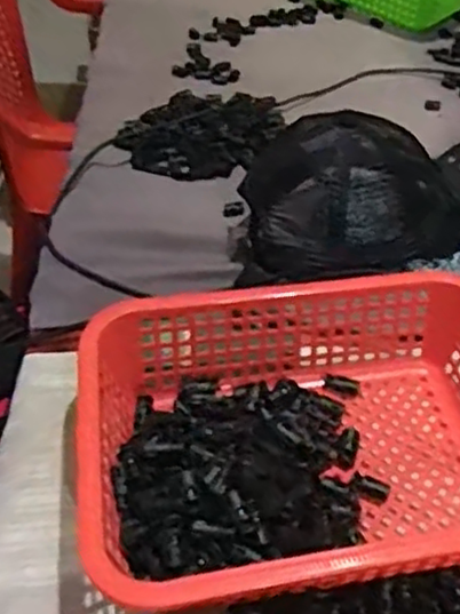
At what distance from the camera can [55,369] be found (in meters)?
0.598

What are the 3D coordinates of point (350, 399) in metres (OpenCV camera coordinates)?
(0.092, 0.069, 0.589)

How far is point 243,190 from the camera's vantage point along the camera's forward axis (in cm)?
70.3

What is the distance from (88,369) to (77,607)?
0.138 m

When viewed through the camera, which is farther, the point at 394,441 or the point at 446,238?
the point at 446,238

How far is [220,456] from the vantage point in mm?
483

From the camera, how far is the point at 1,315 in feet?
2.927

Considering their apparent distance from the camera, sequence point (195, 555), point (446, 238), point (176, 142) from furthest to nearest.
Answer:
1. point (176, 142)
2. point (446, 238)
3. point (195, 555)

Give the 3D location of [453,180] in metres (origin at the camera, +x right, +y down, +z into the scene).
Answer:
(0.227, -0.129, 0.766)

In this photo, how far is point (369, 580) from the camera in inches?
18.88

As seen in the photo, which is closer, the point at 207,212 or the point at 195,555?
the point at 195,555

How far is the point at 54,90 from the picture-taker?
1.427 meters

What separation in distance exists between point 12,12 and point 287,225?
1.939ft

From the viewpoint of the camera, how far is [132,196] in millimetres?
733

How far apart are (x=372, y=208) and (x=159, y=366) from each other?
242 mm

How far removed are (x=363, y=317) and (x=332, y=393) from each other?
6.2 centimetres

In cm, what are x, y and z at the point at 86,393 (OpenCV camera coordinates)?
(-8.8, 5.2, 49.0)

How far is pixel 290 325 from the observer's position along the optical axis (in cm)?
57.3

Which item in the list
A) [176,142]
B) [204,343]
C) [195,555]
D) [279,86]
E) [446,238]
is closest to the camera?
[195,555]

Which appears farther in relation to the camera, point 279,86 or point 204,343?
point 279,86

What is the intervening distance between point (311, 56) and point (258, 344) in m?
0.538

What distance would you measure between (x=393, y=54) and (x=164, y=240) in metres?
0.505

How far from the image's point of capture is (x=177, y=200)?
2.412 ft
